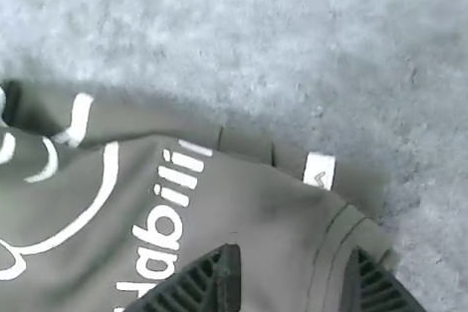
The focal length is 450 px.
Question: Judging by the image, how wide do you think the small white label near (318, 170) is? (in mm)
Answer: 11

